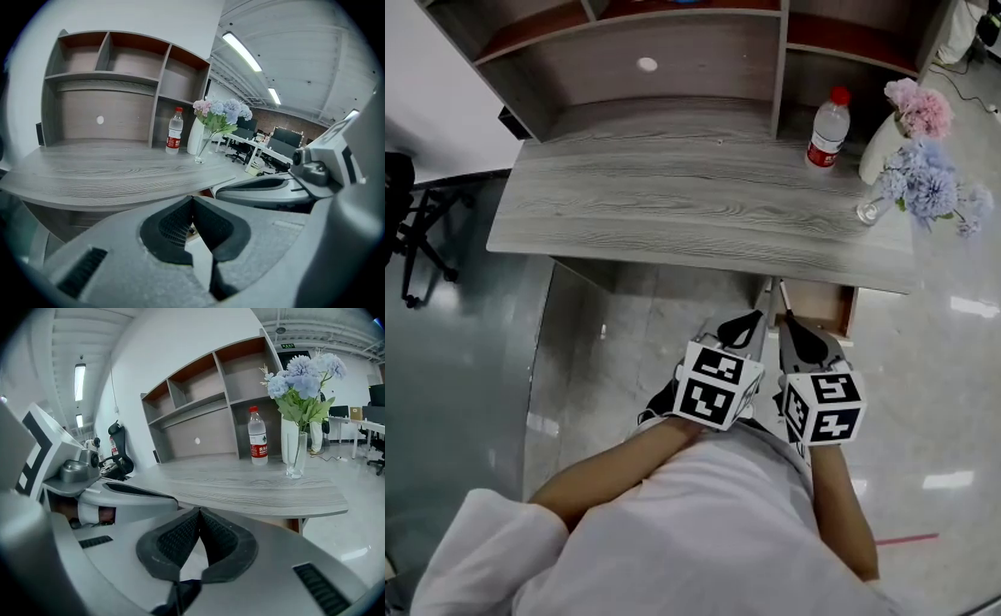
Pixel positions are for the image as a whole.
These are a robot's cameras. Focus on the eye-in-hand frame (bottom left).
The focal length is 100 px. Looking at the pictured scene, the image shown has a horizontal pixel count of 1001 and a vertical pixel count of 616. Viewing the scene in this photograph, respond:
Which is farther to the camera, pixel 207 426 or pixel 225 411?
pixel 207 426

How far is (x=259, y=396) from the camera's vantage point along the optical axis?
0.312 meters

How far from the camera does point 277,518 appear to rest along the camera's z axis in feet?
0.487

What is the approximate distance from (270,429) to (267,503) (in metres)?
0.437

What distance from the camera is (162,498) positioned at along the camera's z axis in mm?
111

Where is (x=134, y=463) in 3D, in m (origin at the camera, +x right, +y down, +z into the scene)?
(-0.953, 0.026, 1.535)

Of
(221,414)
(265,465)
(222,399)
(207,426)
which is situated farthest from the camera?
(207,426)

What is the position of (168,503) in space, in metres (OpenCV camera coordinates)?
(-0.028, 0.048, 0.109)

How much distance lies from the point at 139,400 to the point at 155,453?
664 mm

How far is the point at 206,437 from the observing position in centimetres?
66.8

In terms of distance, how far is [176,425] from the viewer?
0.758 m

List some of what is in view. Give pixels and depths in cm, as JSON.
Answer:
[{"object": "bottle", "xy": [257, 438], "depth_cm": 31.5}]

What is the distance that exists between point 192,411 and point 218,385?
0.236 meters

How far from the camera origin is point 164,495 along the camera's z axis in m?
0.128

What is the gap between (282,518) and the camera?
5.57 inches

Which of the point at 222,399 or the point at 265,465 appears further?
the point at 222,399

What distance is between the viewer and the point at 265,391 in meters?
0.365

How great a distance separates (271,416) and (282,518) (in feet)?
1.615
